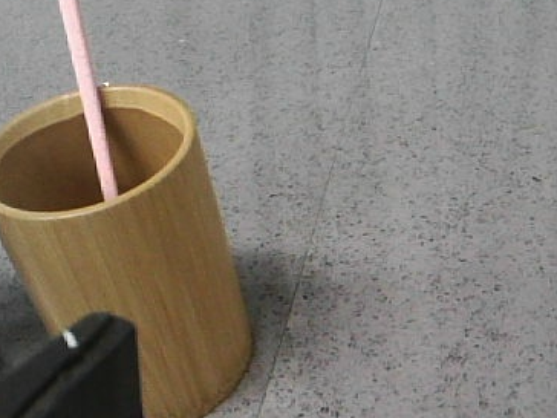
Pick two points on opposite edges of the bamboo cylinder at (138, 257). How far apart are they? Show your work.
True size ≈ 14.8 cm
Endpoints: (56, 99), (215, 404)
Size in the image = √((215 - 56)² + (404 - 99)²) = 344 px
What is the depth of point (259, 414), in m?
0.33
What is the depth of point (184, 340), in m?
0.30
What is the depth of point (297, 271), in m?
0.40
